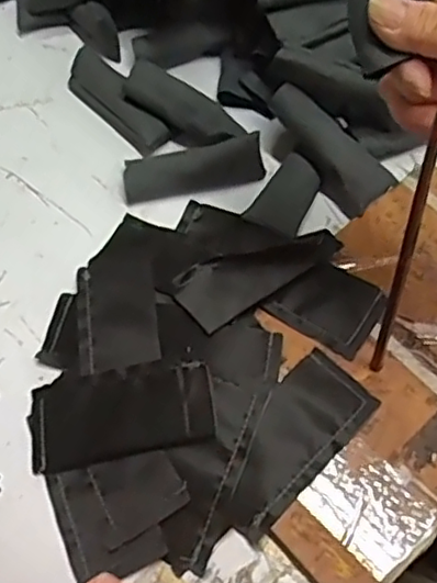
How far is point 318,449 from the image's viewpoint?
41.6 cm

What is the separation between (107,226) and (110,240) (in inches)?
0.64

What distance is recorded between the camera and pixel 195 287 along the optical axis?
1.538ft

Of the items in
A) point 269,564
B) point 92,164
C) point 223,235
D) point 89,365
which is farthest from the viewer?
point 92,164

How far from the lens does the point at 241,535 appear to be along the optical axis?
0.408 metres

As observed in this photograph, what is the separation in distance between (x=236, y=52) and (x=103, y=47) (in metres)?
0.116

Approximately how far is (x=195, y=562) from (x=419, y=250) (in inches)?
10.01

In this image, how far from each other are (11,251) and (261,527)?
0.268 metres

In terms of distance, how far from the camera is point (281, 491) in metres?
0.408

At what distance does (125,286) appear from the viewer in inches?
18.76

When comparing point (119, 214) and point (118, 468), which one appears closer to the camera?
point (118, 468)

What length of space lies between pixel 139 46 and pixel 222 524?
0.385m

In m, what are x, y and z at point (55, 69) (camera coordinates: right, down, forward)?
(-0.140, -0.191, 0.602)

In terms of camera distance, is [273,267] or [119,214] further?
[119,214]

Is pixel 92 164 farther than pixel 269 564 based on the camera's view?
Yes

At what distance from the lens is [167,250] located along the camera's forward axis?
49.5 cm

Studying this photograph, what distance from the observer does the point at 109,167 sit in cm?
54.4

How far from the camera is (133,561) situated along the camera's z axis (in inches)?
15.74

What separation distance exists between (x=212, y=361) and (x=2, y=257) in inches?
7.29

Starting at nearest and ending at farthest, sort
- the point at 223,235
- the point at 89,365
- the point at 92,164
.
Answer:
1. the point at 89,365
2. the point at 223,235
3. the point at 92,164

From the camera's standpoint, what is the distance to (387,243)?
487 millimetres

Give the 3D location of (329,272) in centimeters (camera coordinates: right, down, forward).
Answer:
(7.5, -1.3, 46.5)

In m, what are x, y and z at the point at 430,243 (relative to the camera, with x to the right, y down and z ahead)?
(0.149, -0.034, 0.483)
